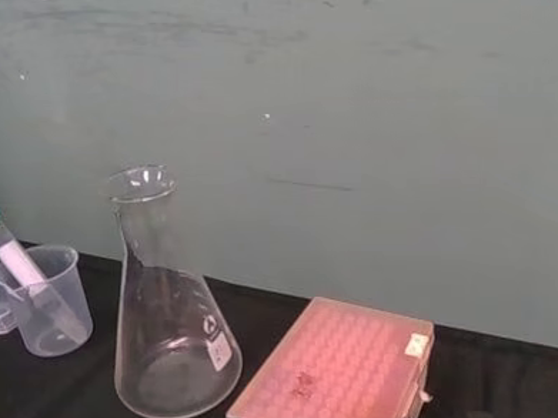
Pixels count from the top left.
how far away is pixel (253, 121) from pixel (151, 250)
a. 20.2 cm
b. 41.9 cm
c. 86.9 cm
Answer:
b
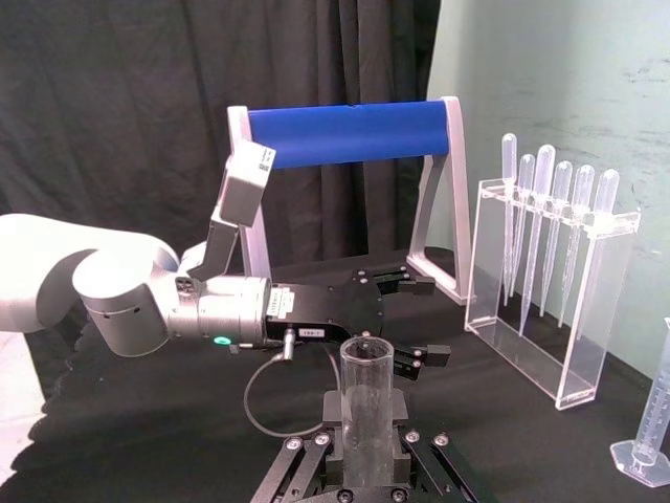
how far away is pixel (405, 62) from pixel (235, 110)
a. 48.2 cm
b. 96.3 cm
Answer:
a
